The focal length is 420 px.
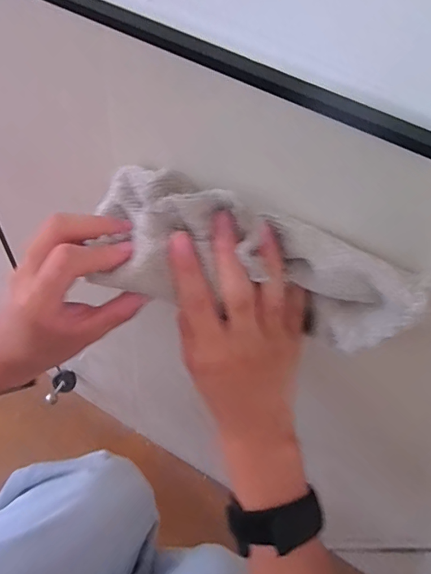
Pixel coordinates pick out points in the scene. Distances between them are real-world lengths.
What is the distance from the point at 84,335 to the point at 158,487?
2.033ft

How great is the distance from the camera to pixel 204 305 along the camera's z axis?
250mm

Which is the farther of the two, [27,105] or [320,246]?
[27,105]

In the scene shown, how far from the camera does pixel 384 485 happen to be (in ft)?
1.797

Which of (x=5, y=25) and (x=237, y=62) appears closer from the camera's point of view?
(x=237, y=62)

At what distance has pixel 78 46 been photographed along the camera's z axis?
0.387 meters

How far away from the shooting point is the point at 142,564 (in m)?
0.457

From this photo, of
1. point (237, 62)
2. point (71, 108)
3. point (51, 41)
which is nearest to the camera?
point (237, 62)

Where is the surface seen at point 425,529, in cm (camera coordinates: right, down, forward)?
(24.0, 27.9, 51.1)

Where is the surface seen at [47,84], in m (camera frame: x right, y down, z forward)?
(-0.167, -0.201, 0.400)

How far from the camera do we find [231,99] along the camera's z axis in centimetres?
48.0

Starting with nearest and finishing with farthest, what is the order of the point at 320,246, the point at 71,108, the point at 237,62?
1. the point at 237,62
2. the point at 320,246
3. the point at 71,108

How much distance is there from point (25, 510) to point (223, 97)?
0.507m

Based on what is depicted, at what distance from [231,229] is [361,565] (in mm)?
781

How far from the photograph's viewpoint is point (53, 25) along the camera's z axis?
13.97 inches

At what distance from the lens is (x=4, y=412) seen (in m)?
0.823

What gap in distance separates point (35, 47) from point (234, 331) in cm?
32.0

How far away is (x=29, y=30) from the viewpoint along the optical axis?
0.348 meters

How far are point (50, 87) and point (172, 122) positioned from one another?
14.3 cm

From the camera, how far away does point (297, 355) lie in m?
0.290

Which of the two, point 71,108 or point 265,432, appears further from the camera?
point 71,108

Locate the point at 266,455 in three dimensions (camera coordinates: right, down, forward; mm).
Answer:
(33, 113, 289)

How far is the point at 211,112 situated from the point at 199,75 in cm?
4.6
